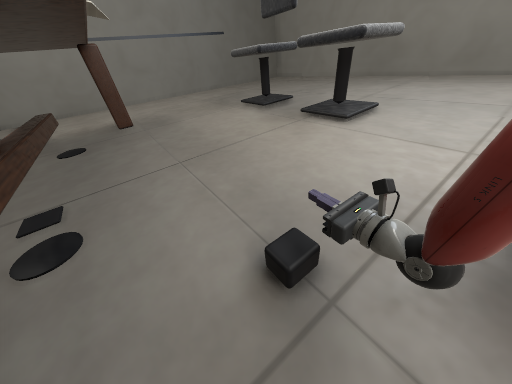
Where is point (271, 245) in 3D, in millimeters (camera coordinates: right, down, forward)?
(37, 128, 459)

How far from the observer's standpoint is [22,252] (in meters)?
0.640

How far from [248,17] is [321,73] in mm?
1827

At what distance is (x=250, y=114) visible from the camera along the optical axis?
1875mm

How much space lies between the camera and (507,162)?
19.4cm

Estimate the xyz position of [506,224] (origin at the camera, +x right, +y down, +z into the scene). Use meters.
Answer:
(0.263, 0.034, 0.202)

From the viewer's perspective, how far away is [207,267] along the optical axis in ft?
1.706

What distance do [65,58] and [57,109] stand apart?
0.706 m

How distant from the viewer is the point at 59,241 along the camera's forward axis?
25.13 inches

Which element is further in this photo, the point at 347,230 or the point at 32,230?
the point at 32,230

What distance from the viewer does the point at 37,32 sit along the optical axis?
3.427 feet

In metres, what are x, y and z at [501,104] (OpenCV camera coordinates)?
(1.733, -0.618, 1.358)

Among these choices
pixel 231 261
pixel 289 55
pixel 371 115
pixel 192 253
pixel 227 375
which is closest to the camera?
pixel 227 375

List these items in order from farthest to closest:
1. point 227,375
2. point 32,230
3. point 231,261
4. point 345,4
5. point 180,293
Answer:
point 345,4 > point 32,230 > point 231,261 > point 180,293 > point 227,375

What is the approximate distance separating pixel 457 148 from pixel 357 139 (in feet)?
1.411

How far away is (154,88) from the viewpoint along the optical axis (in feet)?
11.098

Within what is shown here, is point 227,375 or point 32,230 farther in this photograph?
point 32,230

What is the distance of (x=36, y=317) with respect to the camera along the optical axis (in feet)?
1.497

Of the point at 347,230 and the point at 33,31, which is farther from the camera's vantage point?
the point at 33,31

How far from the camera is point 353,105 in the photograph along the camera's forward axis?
61.33 inches

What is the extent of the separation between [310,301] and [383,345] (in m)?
0.139

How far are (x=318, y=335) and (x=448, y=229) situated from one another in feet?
0.956

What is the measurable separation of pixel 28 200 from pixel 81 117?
257.1 centimetres
